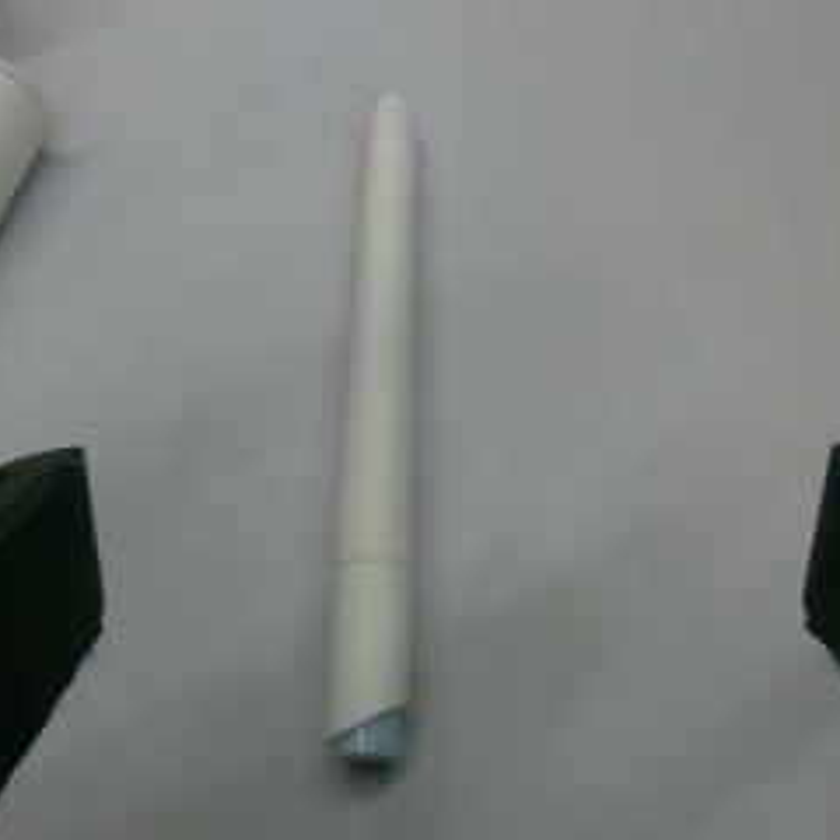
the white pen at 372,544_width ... 12mm
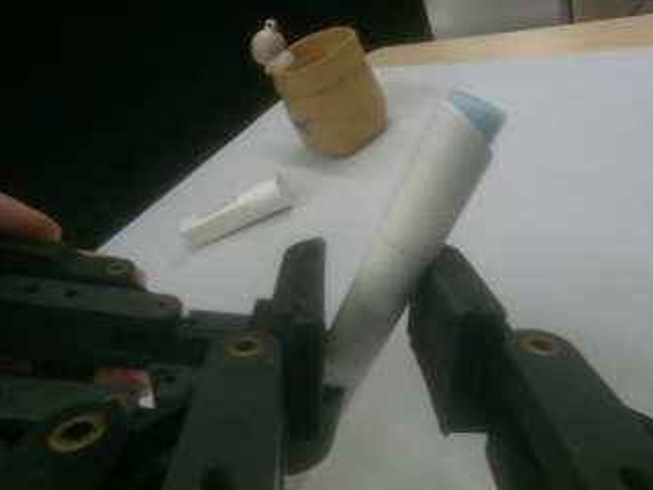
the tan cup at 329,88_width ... 70mm
